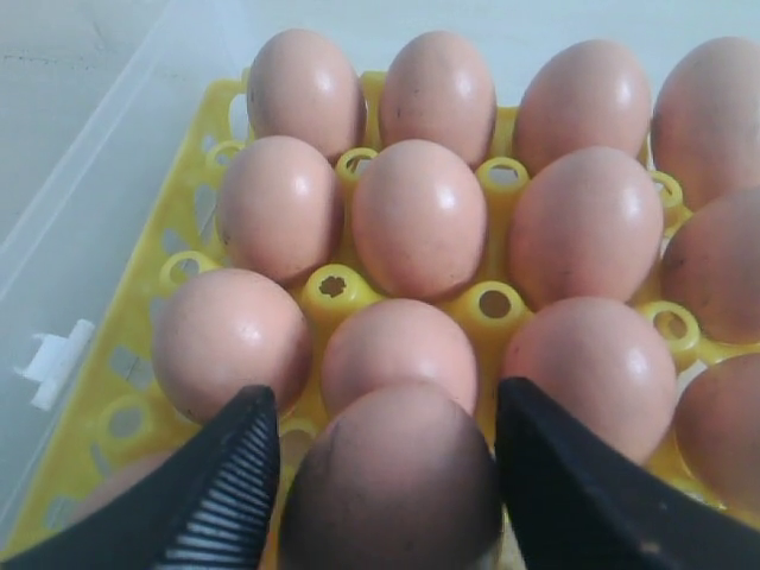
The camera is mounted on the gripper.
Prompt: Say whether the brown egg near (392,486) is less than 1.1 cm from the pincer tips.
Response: No

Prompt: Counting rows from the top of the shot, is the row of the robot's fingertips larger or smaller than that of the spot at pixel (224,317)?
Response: Larger

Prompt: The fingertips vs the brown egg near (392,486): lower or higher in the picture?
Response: Higher

